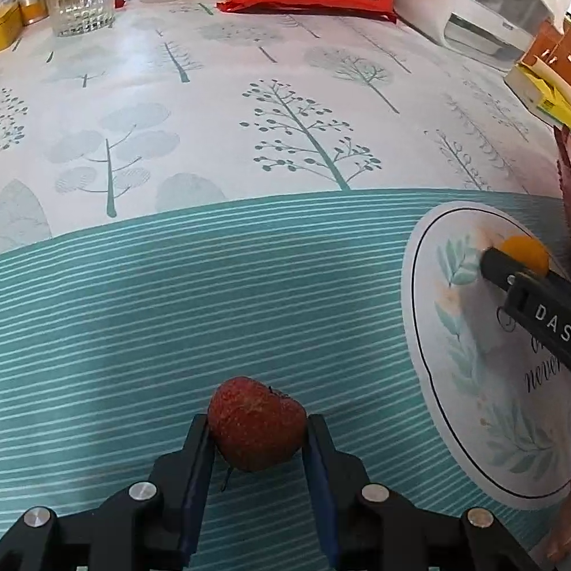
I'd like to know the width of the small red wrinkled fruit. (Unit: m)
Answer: 0.030
